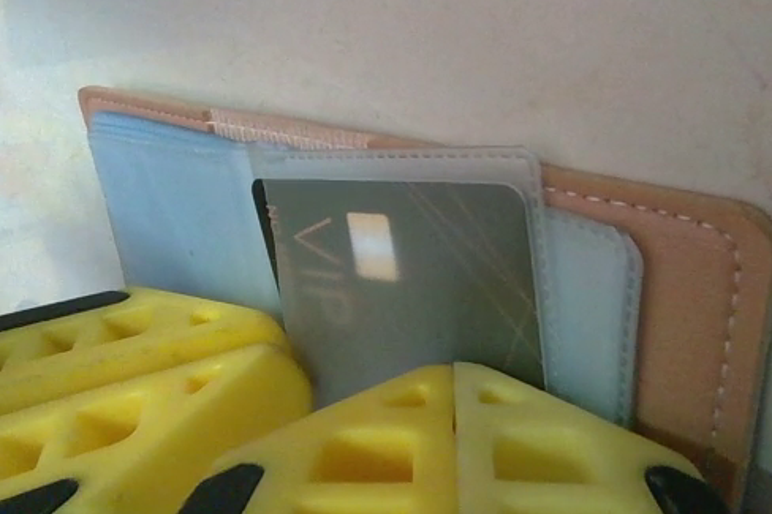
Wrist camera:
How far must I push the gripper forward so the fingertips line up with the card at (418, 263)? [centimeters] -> 0.8 cm more.
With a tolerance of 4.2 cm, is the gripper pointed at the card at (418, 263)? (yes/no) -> yes
